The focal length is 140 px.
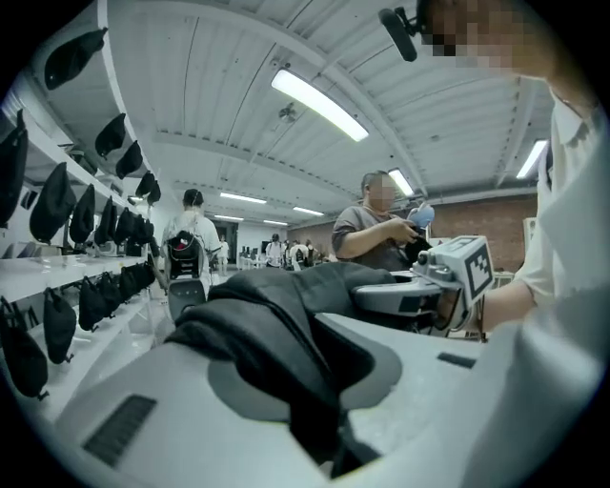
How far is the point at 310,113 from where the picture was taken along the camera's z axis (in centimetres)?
149.6

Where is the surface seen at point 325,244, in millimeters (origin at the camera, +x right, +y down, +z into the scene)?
(688, 29, 4601)

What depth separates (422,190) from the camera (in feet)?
9.229

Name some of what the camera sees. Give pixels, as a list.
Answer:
- black fabric (276, 334)

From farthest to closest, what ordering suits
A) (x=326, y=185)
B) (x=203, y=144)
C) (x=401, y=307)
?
(x=326, y=185), (x=203, y=144), (x=401, y=307)

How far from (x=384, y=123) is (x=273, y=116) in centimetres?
141.7

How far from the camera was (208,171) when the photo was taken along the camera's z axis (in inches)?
106.84

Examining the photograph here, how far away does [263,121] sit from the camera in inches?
62.96

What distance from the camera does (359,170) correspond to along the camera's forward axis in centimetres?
280.8

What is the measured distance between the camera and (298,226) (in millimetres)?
5089

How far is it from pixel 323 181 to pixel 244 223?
315.1 centimetres

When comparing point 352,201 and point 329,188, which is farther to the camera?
point 352,201

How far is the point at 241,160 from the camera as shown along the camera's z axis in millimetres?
2215

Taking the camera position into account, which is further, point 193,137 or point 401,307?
point 193,137

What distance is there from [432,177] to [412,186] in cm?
56.1

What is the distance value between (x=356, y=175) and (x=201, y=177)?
12.456 feet

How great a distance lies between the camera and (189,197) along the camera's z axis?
1059mm

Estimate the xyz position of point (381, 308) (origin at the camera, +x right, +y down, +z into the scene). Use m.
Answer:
(0.088, 0.074, 0.144)
